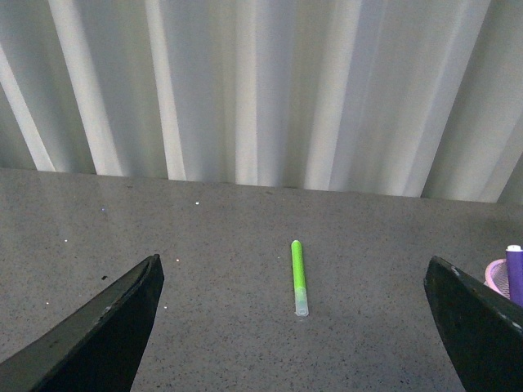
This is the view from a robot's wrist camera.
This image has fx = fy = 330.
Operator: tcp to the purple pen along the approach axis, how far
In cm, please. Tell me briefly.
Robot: 19.8 centimeters from the fingertips.
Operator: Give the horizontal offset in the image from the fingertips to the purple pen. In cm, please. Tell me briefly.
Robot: Roughly 26.9 centimeters to the right.
